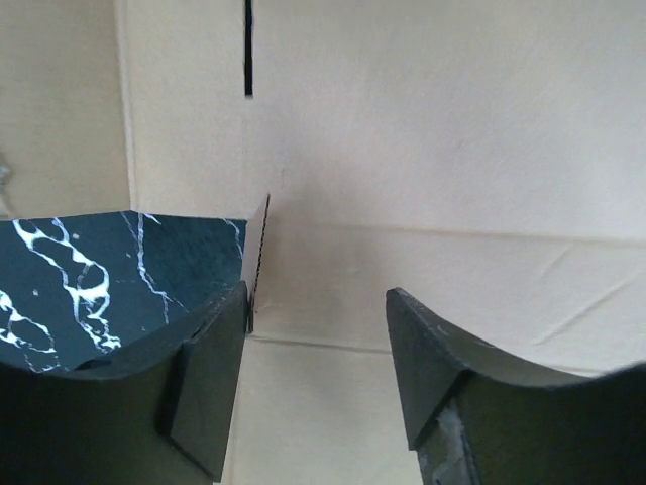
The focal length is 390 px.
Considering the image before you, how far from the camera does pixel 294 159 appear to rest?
205 millimetres

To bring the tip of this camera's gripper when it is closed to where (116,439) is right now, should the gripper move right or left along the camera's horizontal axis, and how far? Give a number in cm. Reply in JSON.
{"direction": "left", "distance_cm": 3.0}

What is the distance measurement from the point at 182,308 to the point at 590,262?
0.677 feet

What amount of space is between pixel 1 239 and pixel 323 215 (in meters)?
0.186

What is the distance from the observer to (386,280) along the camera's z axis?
197mm

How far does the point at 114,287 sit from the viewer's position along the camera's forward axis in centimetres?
21.4

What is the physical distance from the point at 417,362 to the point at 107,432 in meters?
0.075

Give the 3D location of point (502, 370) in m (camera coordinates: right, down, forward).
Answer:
(0.034, 0.023, 0.074)

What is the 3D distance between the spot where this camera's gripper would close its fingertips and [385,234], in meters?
0.064

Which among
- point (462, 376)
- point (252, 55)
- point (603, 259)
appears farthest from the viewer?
point (252, 55)

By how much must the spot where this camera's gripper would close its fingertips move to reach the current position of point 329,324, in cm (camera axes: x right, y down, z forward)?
(0.4, 2.0, 5.0)

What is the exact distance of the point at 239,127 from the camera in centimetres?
21.0

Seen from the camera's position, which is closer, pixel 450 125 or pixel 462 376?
pixel 462 376

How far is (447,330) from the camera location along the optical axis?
0.327 feet

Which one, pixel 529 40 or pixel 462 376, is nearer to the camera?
pixel 462 376

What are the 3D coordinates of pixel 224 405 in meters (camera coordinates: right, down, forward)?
(-0.030, 0.048, 0.118)

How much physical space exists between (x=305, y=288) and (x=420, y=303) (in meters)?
0.089

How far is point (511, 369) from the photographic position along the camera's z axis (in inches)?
2.94

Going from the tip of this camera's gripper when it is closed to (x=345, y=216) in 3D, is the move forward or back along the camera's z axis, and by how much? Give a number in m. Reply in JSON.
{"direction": "forward", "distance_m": 0.052}

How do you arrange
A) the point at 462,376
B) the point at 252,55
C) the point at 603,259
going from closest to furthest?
the point at 462,376 → the point at 603,259 → the point at 252,55

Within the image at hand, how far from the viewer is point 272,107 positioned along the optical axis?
8.19 inches

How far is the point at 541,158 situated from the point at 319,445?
180 millimetres

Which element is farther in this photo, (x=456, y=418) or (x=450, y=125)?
(x=450, y=125)

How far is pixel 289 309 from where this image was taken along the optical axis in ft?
0.663

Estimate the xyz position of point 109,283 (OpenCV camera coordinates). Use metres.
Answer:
(-0.118, 0.020, 0.215)

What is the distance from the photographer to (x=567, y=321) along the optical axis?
0.608 feet

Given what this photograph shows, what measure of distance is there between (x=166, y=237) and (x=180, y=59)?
0.099 metres
